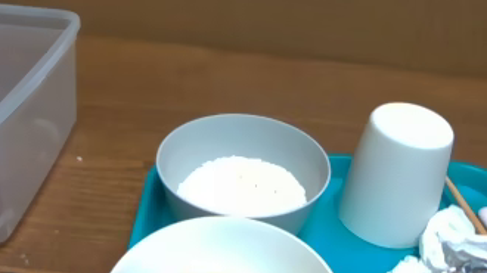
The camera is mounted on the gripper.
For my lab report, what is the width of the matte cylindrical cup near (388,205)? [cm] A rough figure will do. 6 centimetres
